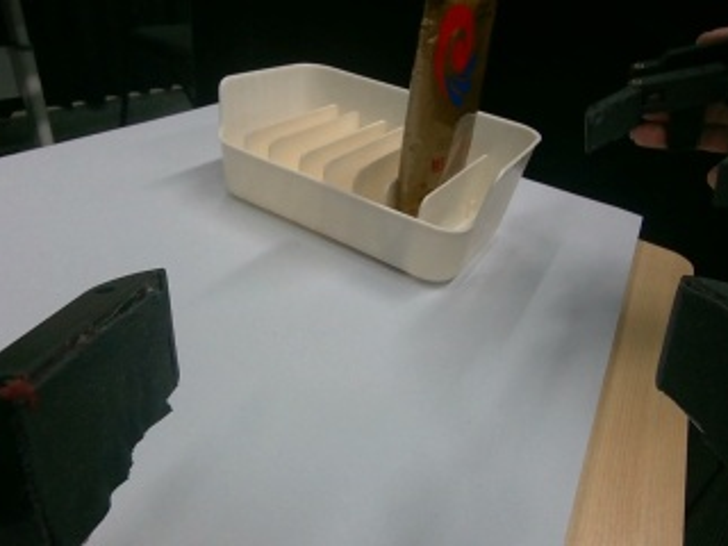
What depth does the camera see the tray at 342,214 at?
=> 36.0 cm
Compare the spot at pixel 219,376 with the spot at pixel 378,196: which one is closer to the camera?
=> The spot at pixel 219,376
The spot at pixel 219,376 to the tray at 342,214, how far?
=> 15.0 cm
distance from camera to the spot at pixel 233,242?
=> 36.9 cm
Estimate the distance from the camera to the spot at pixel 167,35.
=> 164.5 cm
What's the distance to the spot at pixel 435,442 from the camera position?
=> 24.6 cm
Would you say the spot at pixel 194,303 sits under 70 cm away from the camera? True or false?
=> True
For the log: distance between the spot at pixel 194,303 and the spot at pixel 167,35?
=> 165.9 cm
